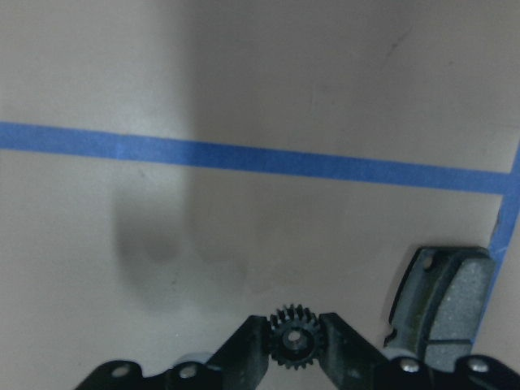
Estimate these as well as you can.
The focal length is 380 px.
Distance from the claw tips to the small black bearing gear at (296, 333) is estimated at 20 millimetres.
